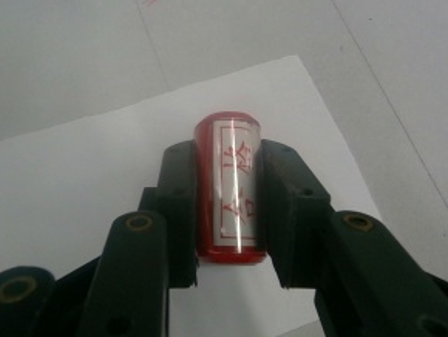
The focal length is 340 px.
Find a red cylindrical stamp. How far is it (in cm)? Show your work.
Location: (227, 139)
Endpoints: (227, 111), (231, 261)
Apparent size = sqrt((231 - 227)^2 + (261 - 111)^2) = 150 px
True size ≈ 4.1 cm
Distance = focal length * true size / apparent size = 340 * 4.1 / 150 = 9.3 cm
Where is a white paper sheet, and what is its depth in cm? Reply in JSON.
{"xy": [67, 173], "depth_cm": 13.4}
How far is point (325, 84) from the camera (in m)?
0.151
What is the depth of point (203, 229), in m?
0.087
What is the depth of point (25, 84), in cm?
14.4
